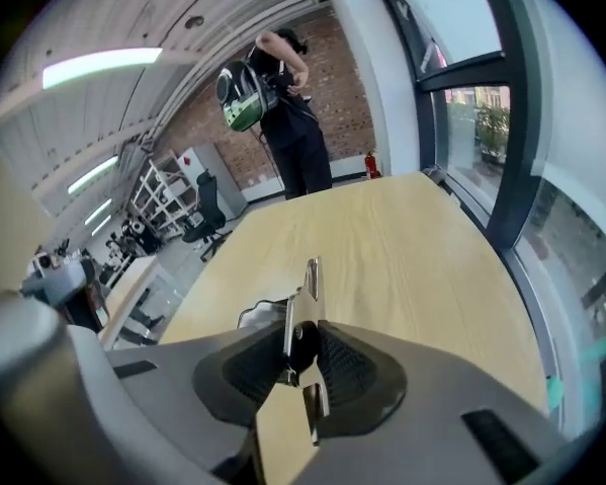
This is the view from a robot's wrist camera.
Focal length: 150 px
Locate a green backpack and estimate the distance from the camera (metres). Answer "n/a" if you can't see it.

column 245, row 106, 0.63 meters

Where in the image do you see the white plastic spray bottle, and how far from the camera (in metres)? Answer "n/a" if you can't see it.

n/a

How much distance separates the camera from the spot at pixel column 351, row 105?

Approximately 1.62 meters

